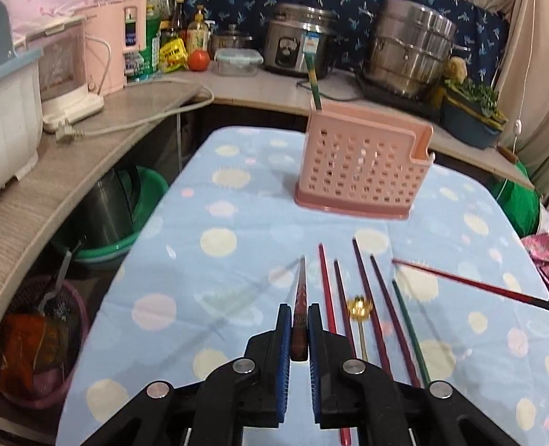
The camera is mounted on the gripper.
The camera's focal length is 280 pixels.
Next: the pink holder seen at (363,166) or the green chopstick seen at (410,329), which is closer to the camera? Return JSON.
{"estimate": "green chopstick"}
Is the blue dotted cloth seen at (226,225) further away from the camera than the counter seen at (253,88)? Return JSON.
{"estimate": false}
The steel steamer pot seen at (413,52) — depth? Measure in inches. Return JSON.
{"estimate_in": 25.3}
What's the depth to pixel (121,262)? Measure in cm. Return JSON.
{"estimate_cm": 53.8}
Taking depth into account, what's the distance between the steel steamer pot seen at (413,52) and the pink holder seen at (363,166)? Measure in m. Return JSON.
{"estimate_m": 0.592}
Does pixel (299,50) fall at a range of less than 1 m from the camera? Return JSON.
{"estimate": true}
